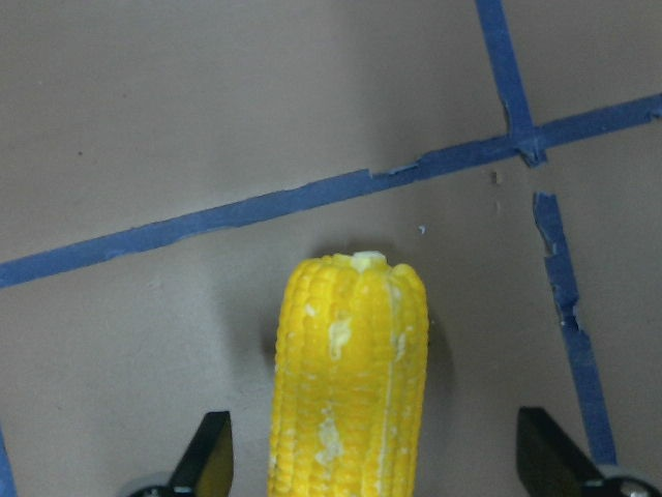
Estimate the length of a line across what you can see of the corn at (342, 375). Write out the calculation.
Real size ≈ 4.8 cm
Endpoints: (277, 371), (424, 381)
Size in the image = √((424 − 277)² + (381 − 371)²) = 147 px
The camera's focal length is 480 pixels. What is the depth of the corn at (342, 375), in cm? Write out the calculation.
Depth = focal length × real size ÷ size in the image = 480 × 4.8 ÷ 147 = 15.7 cm
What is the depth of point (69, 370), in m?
0.196
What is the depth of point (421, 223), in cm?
19.0
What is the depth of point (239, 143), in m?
0.192
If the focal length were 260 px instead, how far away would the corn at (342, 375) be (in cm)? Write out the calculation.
Depth = focal length × real size ÷ size in the image = 260 × 4.8 ÷ 147 = 8.5 cm
